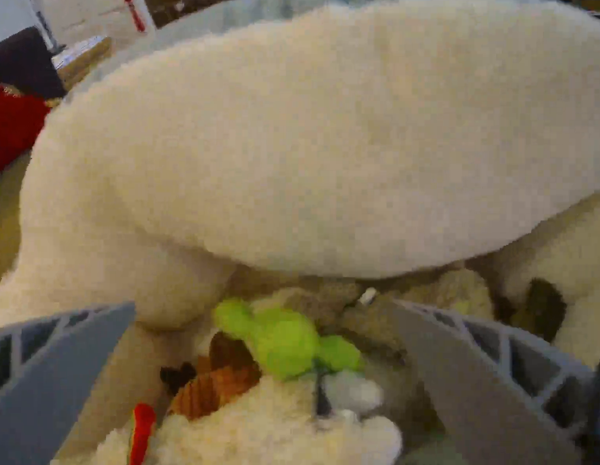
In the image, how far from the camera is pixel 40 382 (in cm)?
6.8

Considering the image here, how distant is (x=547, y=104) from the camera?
175 mm

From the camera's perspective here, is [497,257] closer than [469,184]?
No

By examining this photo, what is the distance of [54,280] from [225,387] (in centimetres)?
14.0

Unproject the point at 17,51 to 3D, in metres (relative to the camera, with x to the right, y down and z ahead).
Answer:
(-0.936, -0.599, 1.064)

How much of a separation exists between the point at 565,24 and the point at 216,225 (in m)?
0.209

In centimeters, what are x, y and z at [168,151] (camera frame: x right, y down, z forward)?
(-7.0, -4.3, 19.7)

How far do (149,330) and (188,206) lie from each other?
14.7 cm

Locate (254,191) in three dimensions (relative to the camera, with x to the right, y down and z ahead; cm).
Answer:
(-2.3, -2.1, 20.4)

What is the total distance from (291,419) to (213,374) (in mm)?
73

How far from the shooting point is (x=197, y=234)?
23.4 cm

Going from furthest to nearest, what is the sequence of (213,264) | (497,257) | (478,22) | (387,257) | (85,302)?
(213,264) → (497,257) → (85,302) → (387,257) → (478,22)

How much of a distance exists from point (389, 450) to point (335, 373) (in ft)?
0.152

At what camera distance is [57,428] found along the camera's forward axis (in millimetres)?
73

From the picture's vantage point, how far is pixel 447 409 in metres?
0.089

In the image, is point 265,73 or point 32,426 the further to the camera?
point 265,73

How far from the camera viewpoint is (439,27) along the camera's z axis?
0.166 m

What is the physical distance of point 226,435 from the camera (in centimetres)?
17.5

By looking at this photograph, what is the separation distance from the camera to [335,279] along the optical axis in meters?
0.283

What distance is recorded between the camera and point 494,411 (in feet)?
0.243

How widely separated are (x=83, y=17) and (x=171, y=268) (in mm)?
2506

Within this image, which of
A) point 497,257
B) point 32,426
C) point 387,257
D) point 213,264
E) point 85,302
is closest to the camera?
point 32,426

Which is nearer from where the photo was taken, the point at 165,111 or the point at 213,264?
the point at 165,111
